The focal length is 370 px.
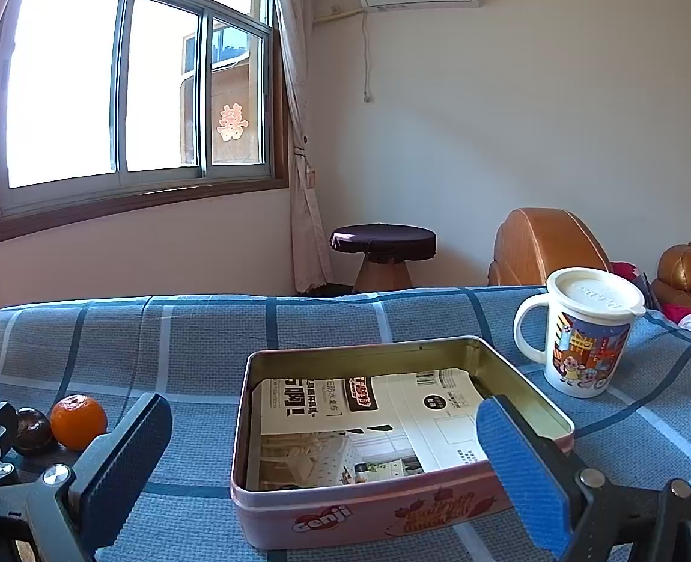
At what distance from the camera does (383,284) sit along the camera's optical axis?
6.783 ft

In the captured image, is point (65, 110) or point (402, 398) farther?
point (65, 110)

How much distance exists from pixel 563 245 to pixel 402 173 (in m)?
1.463

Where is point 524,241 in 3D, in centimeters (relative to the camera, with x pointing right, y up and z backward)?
(69.2, 15.3, -130.6)

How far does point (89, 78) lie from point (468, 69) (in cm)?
214.1

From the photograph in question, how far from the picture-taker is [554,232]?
3.775 ft

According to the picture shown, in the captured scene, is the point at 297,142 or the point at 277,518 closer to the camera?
the point at 277,518

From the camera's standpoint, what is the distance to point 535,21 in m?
1.760

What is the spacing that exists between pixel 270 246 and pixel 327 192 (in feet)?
2.079

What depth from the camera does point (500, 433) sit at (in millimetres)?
92

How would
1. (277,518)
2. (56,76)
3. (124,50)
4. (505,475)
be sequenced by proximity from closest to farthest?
(505,475)
(277,518)
(56,76)
(124,50)

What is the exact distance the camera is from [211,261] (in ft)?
5.742

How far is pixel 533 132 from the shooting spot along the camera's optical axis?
79.13 inches

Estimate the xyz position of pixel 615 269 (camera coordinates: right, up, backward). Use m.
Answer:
(1.394, 0.068, -1.529)

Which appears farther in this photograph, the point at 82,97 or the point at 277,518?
the point at 82,97

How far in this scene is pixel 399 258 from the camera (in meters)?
2.021

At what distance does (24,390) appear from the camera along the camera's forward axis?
24.9cm

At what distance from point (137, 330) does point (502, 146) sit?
234.7 centimetres

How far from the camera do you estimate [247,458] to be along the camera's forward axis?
22.0cm

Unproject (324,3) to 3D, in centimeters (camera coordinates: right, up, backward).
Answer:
(-11.7, 205.0, -216.5)

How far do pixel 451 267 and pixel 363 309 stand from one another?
7.251ft

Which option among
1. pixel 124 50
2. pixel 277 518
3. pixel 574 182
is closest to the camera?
pixel 277 518

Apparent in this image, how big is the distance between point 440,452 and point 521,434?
17.3 cm
